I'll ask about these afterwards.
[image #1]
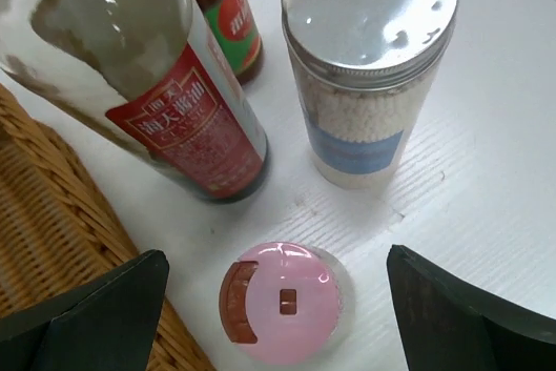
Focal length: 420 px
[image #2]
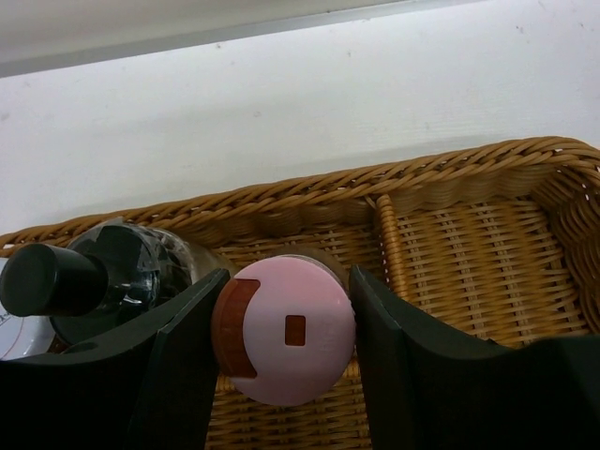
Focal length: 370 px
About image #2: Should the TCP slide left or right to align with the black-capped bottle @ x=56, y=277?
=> left
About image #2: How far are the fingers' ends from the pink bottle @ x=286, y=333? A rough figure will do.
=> around 40 millimeters
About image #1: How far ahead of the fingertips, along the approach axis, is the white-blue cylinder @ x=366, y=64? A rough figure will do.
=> around 34 millimeters
